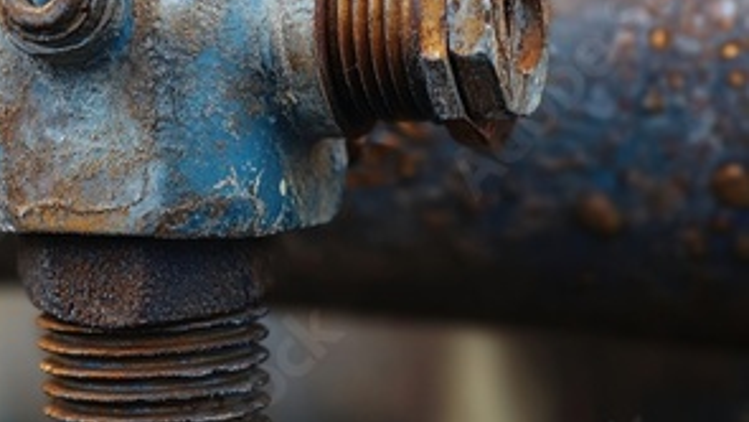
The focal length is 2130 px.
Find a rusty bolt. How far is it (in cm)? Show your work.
Position in the image: (432, 24)
Opposite edges: (316, 29), (547, 21)
Size in the image = sqrt((547 - 316)^2 + (29 - 21)^2) = 231 px
Real size: about 4.2 cm
Distance = focal length * real size / size in the image = 2130 * 4.2 / 231 = 38.7 cm
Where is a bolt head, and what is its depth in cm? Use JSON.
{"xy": [493, 13], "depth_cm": 38.3}
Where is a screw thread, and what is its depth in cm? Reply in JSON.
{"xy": [371, 26], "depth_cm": 39.1}
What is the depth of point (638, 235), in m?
0.484
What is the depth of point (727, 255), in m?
0.479
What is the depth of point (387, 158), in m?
0.501
